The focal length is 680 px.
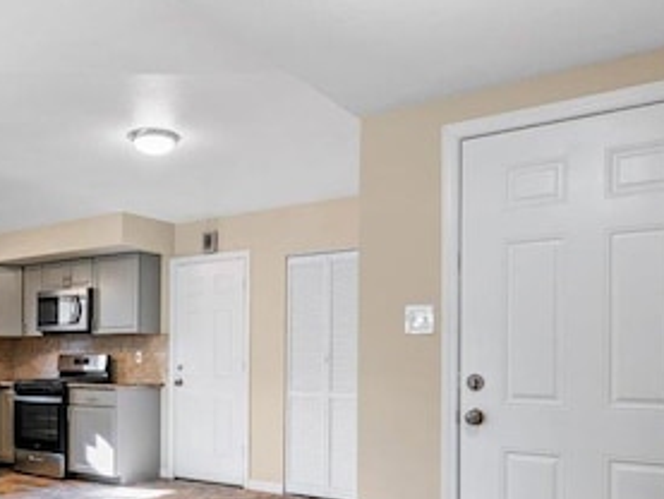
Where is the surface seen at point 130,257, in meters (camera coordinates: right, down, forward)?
(-1.90, 0.09, 6.22)

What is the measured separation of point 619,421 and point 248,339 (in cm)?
381

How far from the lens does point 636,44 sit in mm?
2679

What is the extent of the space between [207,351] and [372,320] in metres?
3.40

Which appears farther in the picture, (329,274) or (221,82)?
(329,274)

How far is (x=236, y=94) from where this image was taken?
331cm

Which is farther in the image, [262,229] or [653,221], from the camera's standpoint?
[262,229]

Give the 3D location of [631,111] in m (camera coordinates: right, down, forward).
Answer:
(1.05, -0.47, 2.75)

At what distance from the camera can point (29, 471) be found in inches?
243

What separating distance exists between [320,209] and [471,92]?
2878 millimetres

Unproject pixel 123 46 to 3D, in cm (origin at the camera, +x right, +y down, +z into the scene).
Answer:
(-83, -78, 272)

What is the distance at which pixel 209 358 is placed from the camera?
6132 mm

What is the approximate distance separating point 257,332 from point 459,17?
12.9ft

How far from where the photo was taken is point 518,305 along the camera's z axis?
2.82 meters

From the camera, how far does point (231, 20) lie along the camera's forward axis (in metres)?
2.33

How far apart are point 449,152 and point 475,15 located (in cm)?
71

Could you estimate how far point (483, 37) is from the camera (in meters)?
2.56

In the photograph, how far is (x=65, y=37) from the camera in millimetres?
2612

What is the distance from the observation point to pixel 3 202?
5.29 metres

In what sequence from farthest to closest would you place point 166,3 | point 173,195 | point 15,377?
point 15,377, point 173,195, point 166,3

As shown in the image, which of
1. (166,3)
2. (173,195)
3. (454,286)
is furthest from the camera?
(173,195)

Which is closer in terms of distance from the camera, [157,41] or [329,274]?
[157,41]

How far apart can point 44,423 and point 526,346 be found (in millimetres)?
5061
